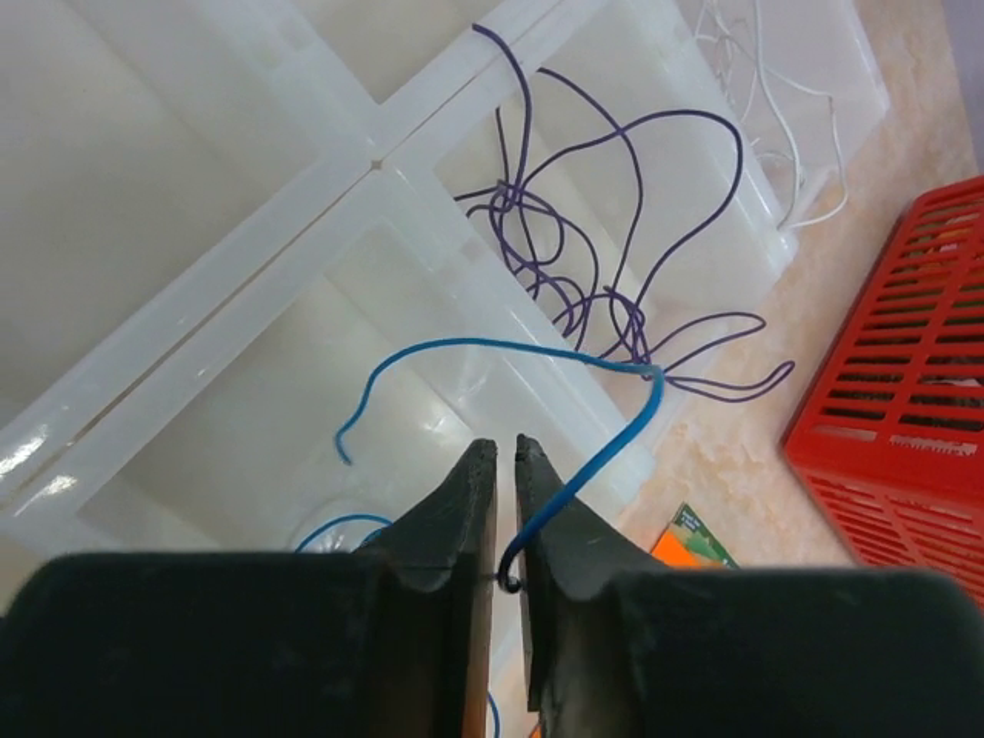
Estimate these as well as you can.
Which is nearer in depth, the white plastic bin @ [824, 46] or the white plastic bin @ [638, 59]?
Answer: the white plastic bin @ [638, 59]
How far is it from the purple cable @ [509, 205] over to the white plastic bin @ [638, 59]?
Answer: about 8.0 centimetres
